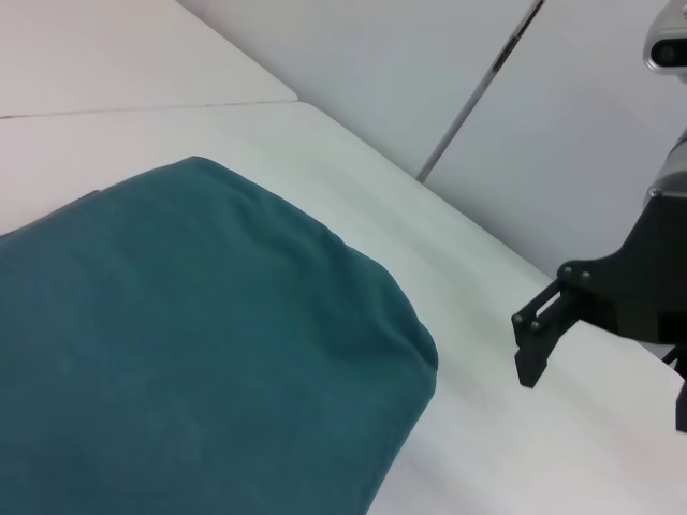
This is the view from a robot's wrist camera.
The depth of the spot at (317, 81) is 86.5 centimetres.
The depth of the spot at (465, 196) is 83.3 centimetres.
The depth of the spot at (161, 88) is 64.0 centimetres.
